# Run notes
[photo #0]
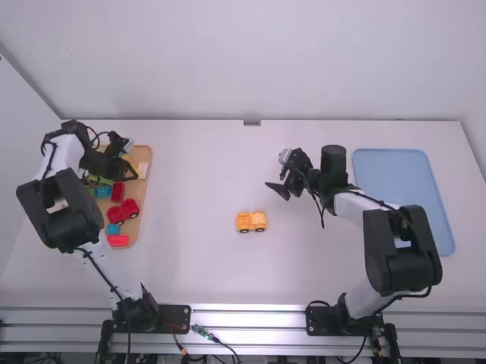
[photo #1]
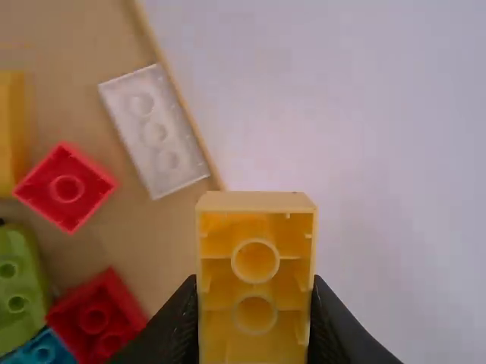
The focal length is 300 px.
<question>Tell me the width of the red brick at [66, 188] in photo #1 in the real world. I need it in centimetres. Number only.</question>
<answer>3.2</answer>
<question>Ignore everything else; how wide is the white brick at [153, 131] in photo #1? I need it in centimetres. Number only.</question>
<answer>3.4</answer>
